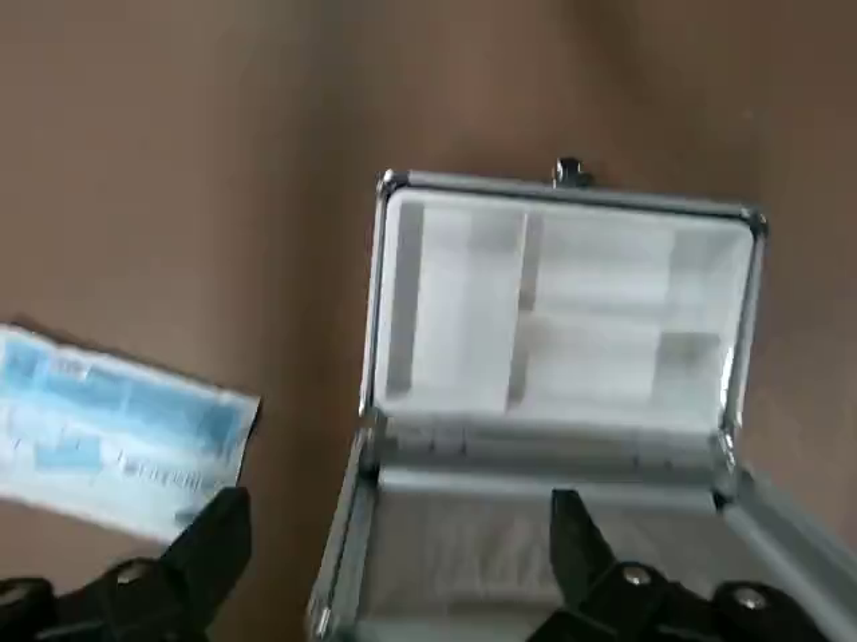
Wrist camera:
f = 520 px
How far from the camera would you say the white plastic compartment tray at (555, 313) is (centimeters)? 34.8
What lateral and vertical jog brings the TCP onto the line toward the white plastic compartment tray at (555, 313) (centimeters)? right 8.8, up 3.6
